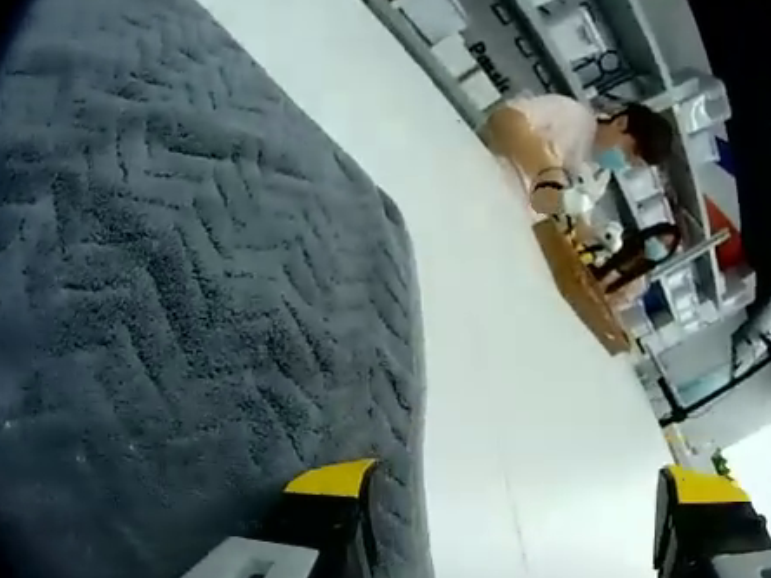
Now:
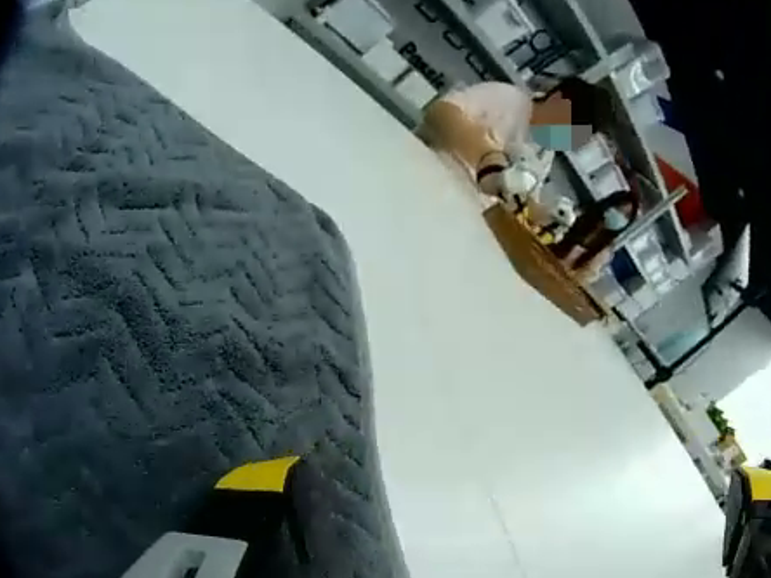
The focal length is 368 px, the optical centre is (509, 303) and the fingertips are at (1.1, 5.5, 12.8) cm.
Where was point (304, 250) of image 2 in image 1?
[368, 236]
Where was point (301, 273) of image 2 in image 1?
[362, 260]
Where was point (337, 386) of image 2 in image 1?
[389, 395]
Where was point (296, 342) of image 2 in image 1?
[351, 341]
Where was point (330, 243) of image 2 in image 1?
[394, 233]
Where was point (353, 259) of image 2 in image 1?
[414, 255]
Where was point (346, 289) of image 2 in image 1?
[406, 286]
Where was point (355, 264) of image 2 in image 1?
[415, 261]
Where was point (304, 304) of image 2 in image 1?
[362, 297]
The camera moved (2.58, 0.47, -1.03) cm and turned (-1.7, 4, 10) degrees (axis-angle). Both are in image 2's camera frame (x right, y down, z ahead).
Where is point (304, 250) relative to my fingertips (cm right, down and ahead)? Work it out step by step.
Match in image 1: (368, 236)
Lens distortion: too large to triangulate
Depth ≈ 19.7 cm
Right of the camera ≈ -12.4 cm
Down from the camera ≈ -3.2 cm
Offset = (right, down, depth) − fingertips = (-12.4, -3.2, 19.7) − (1.1, 5.5, 12.8) = (-13.5, -8.7, 6.9) cm
Between the fingers? no
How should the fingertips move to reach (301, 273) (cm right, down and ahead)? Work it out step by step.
Match in image 1: (362, 260)
Lens distortion: too large to triangulate
Depth ≈ 18.5 cm
Right of the camera ≈ -11.8 cm
Down from the camera ≈ -1.7 cm
Offset = (right, down, depth) − fingertips = (-11.8, -1.7, 18.5) − (1.1, 5.5, 12.8) = (-12.9, -7.2, 5.7) cm
Between the fingers? no
